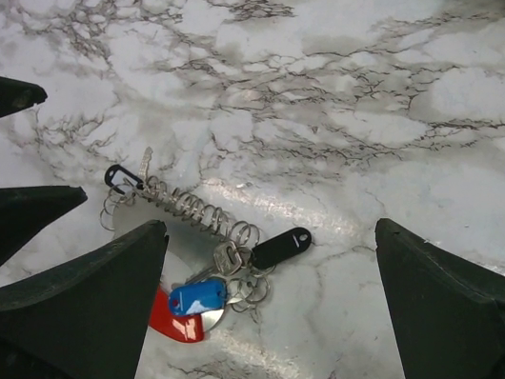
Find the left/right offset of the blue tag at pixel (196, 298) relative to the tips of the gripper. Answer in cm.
left 5.9

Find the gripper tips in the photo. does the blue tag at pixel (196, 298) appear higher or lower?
Lower.

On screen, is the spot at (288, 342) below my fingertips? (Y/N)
Y.

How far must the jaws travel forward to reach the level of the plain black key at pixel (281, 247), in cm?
6.0

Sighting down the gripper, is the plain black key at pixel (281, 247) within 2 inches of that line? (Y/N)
N.

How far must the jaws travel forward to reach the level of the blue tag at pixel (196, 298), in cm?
3.2

